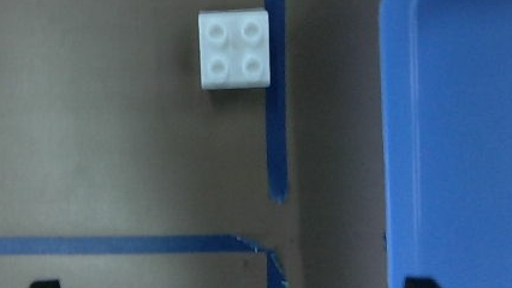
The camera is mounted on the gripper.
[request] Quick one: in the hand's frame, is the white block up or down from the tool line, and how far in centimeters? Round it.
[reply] Should be 7 cm up.
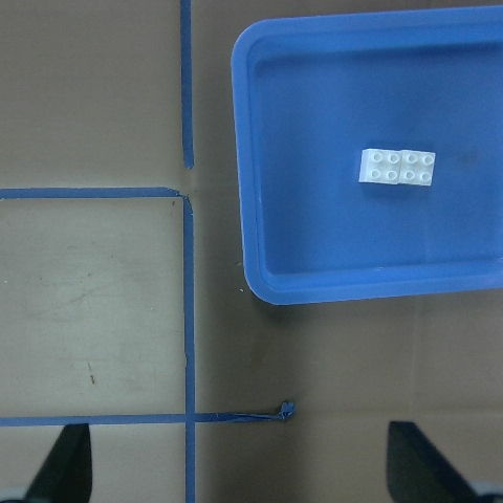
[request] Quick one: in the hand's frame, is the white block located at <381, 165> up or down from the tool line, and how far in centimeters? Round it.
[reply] Should be 11 cm up.
